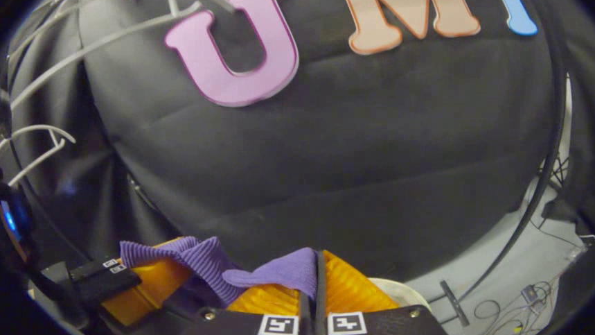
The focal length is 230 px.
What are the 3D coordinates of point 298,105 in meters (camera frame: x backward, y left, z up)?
(-0.448, 0.000, 0.146)

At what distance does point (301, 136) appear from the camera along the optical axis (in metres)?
0.484

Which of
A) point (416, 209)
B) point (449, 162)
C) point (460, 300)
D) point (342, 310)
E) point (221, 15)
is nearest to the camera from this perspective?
point (342, 310)

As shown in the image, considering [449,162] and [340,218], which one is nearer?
[449,162]

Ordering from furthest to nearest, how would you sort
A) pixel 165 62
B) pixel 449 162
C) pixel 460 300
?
pixel 460 300, pixel 449 162, pixel 165 62

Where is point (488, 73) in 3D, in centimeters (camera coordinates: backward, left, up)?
(-33.8, -45.6, 25.5)

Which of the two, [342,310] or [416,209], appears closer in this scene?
[342,310]

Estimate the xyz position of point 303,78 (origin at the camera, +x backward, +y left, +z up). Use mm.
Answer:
(-416, -9, 202)

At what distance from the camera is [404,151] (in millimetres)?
483

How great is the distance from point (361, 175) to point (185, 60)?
1.703 ft

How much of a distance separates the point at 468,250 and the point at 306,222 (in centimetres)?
82.9

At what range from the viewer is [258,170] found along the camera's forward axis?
534 mm

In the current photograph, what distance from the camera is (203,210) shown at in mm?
563

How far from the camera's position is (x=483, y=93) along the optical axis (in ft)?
1.211

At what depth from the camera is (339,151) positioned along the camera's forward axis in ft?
1.630

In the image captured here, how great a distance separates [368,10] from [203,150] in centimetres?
50.1

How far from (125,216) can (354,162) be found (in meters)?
0.648

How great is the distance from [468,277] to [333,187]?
0.971 meters

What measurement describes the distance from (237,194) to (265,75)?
34.1 cm

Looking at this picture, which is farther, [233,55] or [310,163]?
[310,163]

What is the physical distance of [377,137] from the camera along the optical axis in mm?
472

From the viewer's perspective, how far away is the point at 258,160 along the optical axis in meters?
0.520

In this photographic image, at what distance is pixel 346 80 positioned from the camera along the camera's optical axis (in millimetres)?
411
